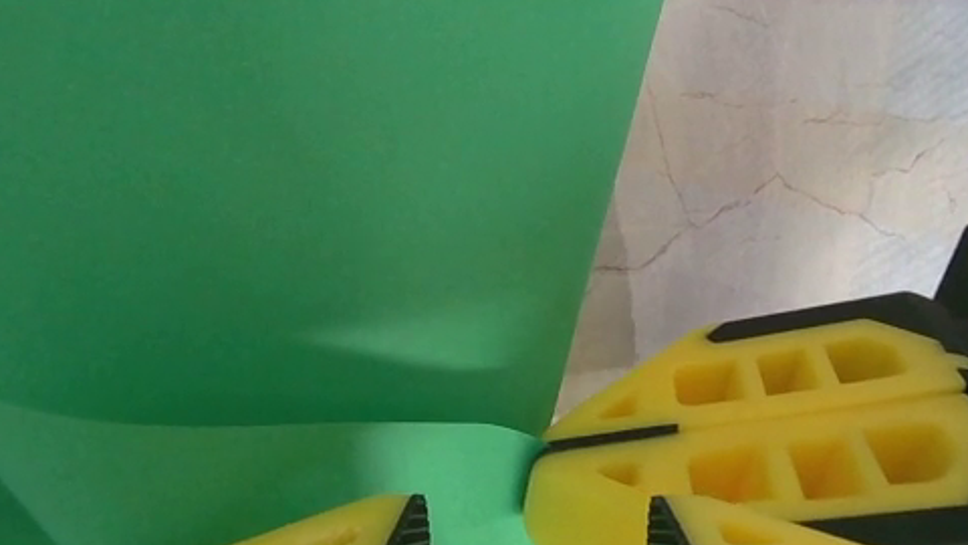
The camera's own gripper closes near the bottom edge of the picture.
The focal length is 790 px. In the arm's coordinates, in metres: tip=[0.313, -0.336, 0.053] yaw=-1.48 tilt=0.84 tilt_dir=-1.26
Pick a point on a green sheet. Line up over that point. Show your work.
Green sheet: at (275, 31)
Spot straight below the gripper: (384, 446)
Error right in the picture ≈ -0.010 m
Error up in the picture ≈ 0.057 m
Picture right, in the arm's axes = (cos(yaw), sin(yaw)) = (cos(-1.48), sin(-1.48)) = (0.091, -0.996)
Picture up, in the arm's axes = (-sin(yaw), cos(yaw)) = (0.996, 0.091)
Move = error right × picture right + error up × picture up = -0.010 × (0.091, -0.996) + 0.057 × (0.996, 0.091) = (0.056, 0.015) m
New position = tip + move = (0.313, -0.336) + (0.056, 0.015) = (0.369, -0.321) m
Length of the move = √(0.056² + 0.015²) = 0.058 m
Lined up before moving (within 0.02 m)? 0.058 ≥ 0.02, so no
